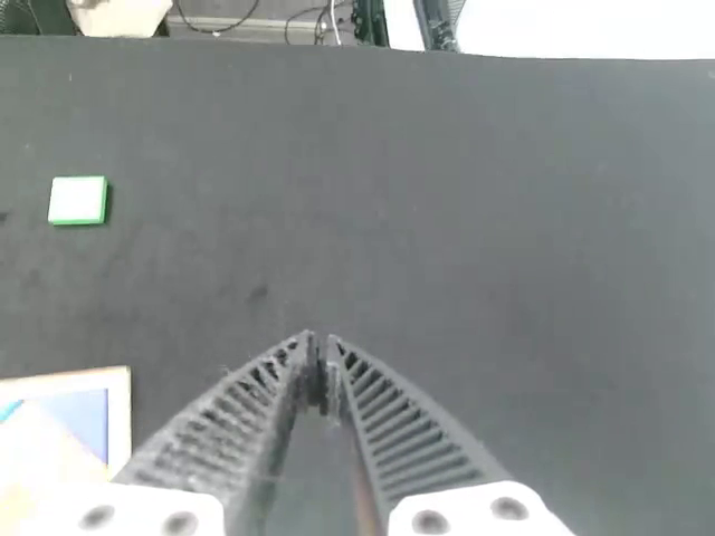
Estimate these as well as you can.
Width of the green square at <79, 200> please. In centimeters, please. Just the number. 4.0
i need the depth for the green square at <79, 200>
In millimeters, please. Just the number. 365
